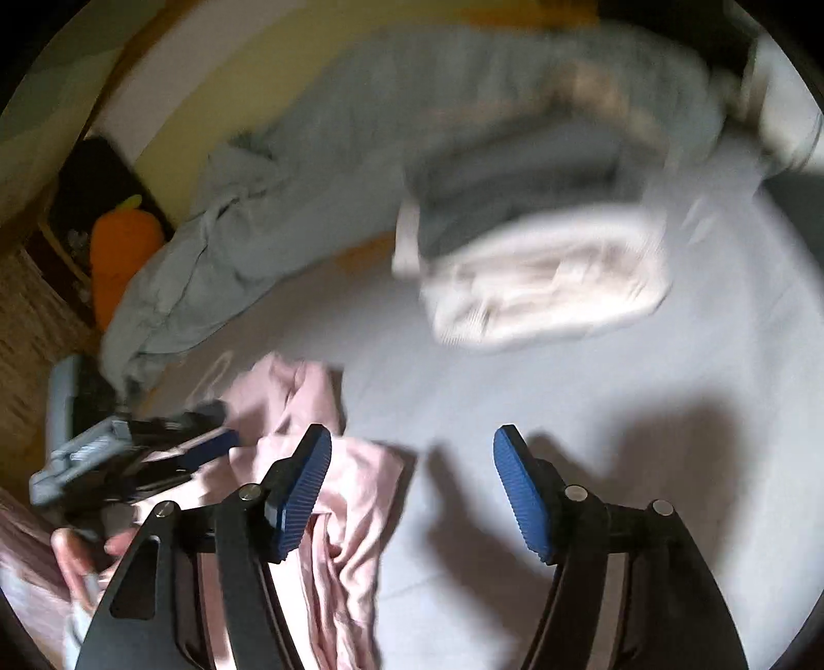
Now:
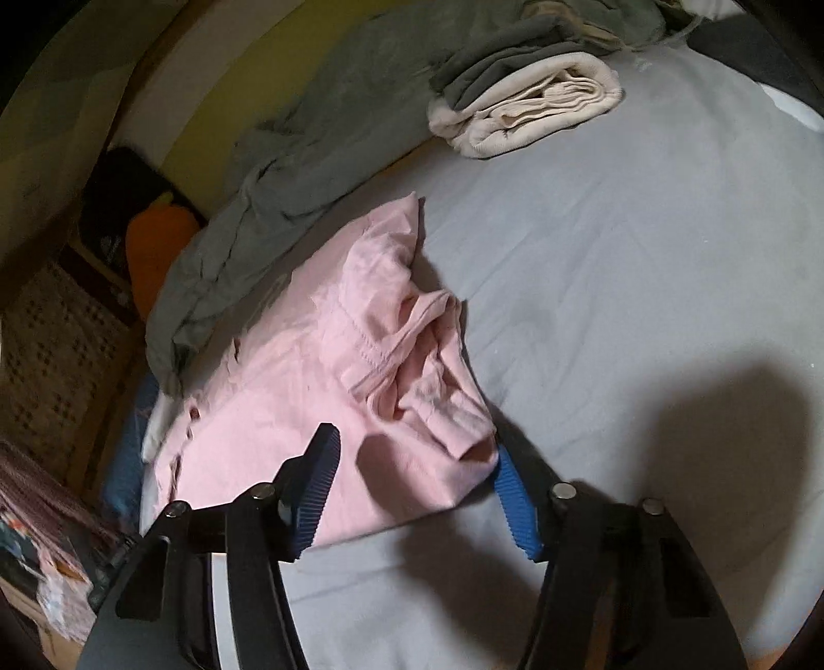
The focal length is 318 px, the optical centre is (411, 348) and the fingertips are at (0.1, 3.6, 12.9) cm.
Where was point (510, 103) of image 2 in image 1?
[503, 278]
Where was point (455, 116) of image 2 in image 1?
[425, 265]
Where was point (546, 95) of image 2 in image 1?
[560, 273]
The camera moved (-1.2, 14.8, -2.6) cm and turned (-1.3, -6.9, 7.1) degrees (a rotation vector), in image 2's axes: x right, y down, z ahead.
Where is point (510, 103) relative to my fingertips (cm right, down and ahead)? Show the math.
In image 1: (503, 278)
Lens distortion: too large to triangulate
Estimated depth ≈ 19.4 cm
Right of the camera ≈ 8.2 cm
Down from the camera ≈ -20.2 cm
Offset = (right, down, depth) - fingertips = (8.2, -20.2, 19.4) - (0.1, 3.6, 12.9) = (8.1, -23.8, 6.5) cm
Between the fingers? no
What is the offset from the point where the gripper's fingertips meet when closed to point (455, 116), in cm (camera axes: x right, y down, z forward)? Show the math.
In image 1: (425, 265)
Lens distortion: too large to triangulate
Estimated depth ≈ 22.8 cm
Right of the camera ≈ 4.0 cm
Down from the camera ≈ -20.9 cm
Offset = (right, down, depth) - fingertips = (4.0, -20.9, 22.8) - (0.1, 3.6, 12.9) = (3.9, -24.5, 9.9) cm
Between the fingers? no
